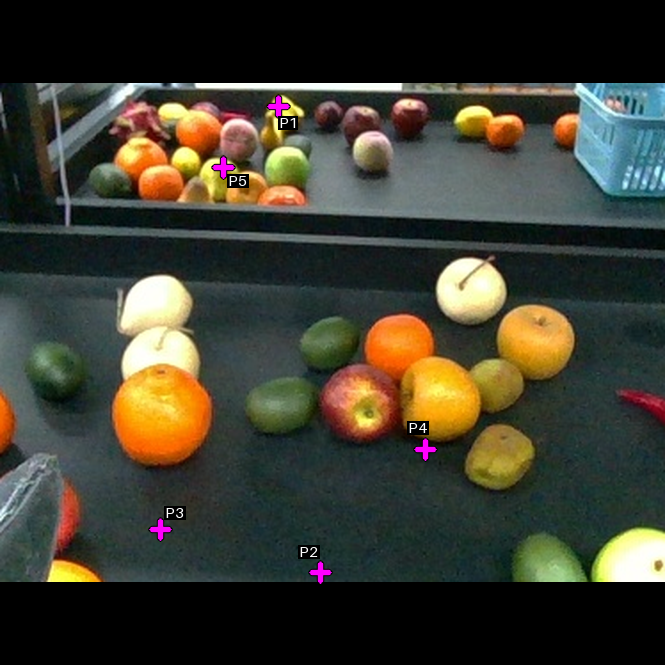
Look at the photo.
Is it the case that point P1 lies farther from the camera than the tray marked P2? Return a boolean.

true

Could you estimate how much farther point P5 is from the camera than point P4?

63.5 cm

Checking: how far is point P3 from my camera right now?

63.6 cm

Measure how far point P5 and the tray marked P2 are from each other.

94.9 cm

